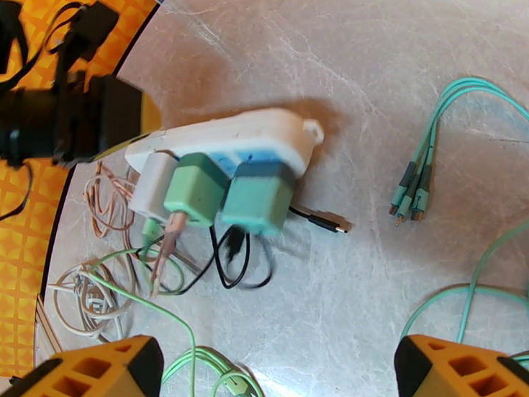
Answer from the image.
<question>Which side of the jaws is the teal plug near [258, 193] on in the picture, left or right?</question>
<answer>Left</answer>
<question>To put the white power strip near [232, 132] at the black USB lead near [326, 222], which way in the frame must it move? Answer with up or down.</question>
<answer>Down</answer>
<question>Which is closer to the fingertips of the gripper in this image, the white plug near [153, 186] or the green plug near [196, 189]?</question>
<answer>The green plug</answer>
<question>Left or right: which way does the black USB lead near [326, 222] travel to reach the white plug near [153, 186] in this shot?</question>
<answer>Left</answer>
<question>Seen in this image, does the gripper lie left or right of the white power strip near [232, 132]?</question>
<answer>Right</answer>
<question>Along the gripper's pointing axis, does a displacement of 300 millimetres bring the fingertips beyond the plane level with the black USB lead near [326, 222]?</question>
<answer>Yes</answer>
